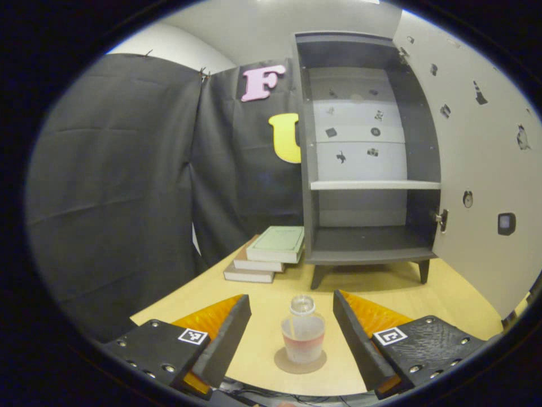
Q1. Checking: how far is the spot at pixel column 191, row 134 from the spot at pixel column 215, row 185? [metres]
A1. Approximately 0.460 metres.

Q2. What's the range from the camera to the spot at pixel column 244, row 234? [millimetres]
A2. Approximately 1105 millimetres.

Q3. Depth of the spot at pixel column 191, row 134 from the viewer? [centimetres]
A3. Approximately 107.1 centimetres.

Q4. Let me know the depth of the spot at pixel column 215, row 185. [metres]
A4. Approximately 1.074 metres.

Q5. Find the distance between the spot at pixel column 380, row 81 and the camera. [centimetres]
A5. Approximately 52.0 centimetres.

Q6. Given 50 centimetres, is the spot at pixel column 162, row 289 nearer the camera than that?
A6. No.

